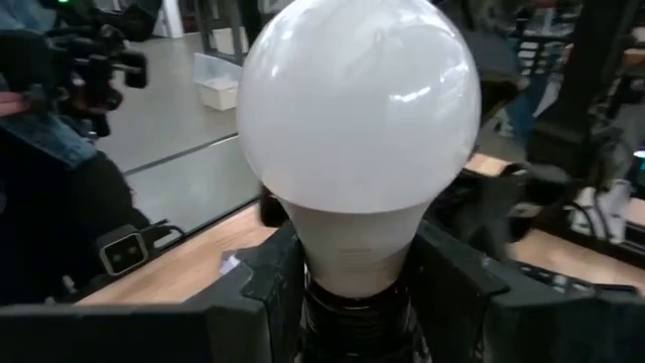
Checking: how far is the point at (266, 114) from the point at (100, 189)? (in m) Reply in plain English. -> Looks like 0.670 m.
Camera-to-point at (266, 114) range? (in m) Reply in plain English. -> I'd estimate 0.063 m.
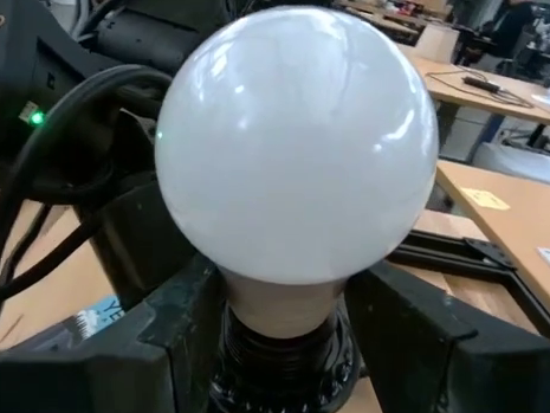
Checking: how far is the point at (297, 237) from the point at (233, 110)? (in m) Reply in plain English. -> Looks like 0.024 m.
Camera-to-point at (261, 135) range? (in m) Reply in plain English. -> I'd estimate 0.062 m.
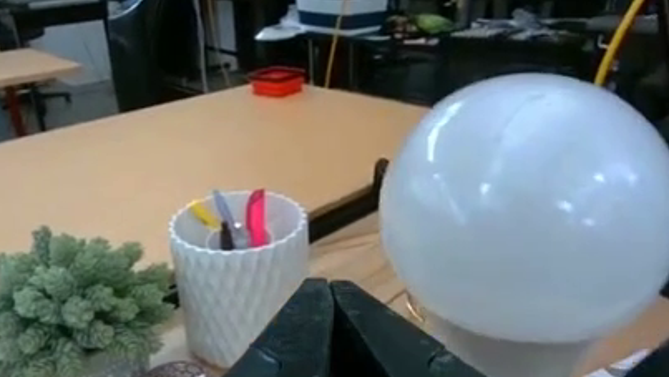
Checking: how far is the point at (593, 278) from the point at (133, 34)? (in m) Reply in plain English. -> Looks like 1.912 m.
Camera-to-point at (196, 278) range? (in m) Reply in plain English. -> I'd estimate 0.427 m.
